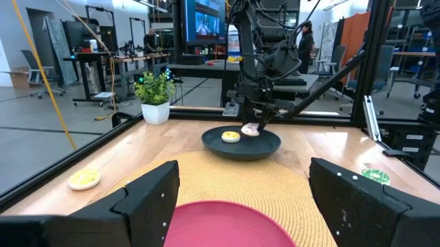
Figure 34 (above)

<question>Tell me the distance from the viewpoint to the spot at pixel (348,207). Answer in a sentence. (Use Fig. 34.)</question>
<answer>It's about 0.076 metres away.</answer>
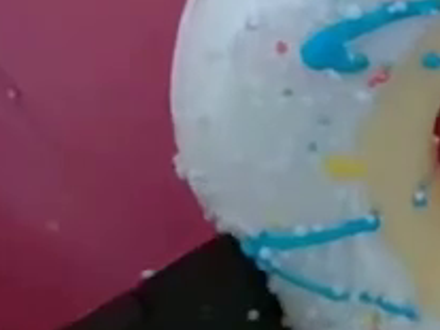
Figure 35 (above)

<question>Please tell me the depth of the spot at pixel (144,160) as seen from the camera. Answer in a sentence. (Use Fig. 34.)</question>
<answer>It's roughly 0.505 metres from the lens.</answer>
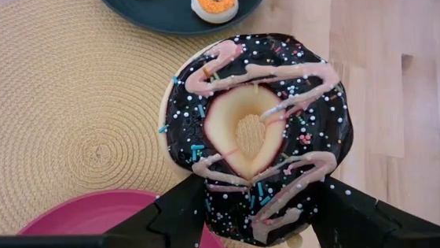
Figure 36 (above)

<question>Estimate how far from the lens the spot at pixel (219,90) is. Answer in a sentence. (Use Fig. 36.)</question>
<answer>I'd estimate 0.095 metres.</answer>
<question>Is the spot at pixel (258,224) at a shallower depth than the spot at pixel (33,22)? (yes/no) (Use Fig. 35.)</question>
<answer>Yes.</answer>
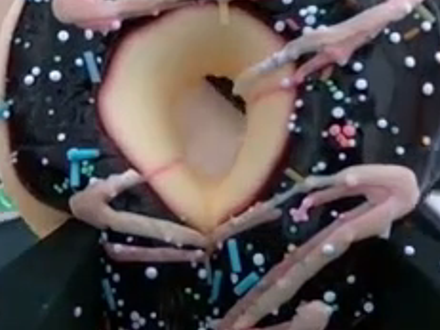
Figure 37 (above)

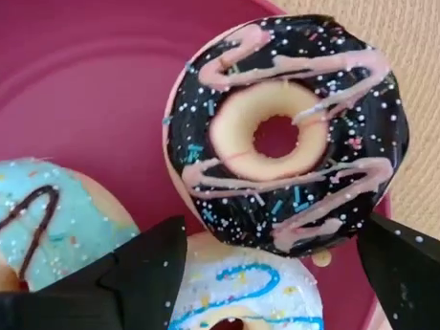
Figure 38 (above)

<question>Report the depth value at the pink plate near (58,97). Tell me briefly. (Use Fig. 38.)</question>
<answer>0.116 metres.</answer>
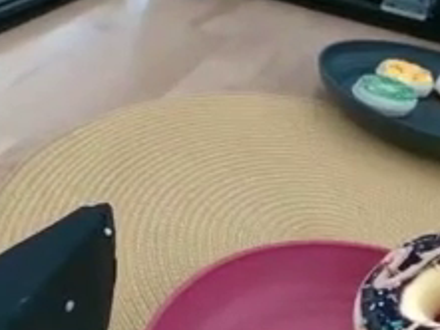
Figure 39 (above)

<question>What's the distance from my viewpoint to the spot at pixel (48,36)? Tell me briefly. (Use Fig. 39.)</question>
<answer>Roughly 0.551 metres.</answer>
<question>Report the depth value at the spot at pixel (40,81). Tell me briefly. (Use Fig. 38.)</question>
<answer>Estimated at 0.114 metres.</answer>
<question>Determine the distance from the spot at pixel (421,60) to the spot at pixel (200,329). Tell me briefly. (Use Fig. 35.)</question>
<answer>Close to 0.036 metres.</answer>
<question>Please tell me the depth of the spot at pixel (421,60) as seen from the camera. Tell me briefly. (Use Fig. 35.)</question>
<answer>0.071 metres or so.</answer>
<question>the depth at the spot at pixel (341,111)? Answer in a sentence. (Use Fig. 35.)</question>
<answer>I'd say 0.073 metres.</answer>
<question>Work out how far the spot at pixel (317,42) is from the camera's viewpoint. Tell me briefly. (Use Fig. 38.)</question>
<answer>Approximately 0.082 metres.</answer>
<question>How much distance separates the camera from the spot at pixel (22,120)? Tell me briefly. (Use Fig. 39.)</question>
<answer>0.430 metres.</answer>
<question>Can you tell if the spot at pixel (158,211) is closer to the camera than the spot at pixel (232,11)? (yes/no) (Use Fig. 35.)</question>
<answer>No.</answer>
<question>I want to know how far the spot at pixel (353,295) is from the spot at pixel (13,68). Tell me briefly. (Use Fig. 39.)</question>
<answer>0.314 metres</answer>
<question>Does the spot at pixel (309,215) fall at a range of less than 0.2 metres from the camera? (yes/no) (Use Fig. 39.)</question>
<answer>No.</answer>
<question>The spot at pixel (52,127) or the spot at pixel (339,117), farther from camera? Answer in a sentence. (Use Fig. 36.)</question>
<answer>I'd go with the spot at pixel (52,127).</answer>
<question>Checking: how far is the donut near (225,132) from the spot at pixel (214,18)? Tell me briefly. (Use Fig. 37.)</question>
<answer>Around 0.018 metres.</answer>
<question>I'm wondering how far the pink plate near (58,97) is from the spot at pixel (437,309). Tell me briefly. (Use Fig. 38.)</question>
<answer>Best guess: 0.131 metres.</answer>
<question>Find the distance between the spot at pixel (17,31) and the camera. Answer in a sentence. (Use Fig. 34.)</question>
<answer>Its depth is about 4.034 metres.</answer>
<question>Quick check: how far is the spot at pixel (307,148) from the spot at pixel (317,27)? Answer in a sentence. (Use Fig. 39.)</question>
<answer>The distance is about 0.264 metres.</answer>
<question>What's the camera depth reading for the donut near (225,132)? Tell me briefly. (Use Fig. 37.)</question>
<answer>Roughly 0.098 metres from the viewpoint.</answer>
